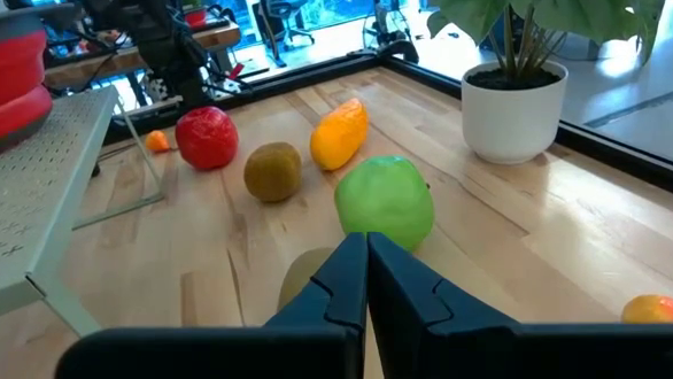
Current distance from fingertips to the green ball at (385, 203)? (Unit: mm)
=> about 156 millimetres
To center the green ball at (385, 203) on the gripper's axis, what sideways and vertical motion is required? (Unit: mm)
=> right by 24 millimetres; down by 47 millimetres
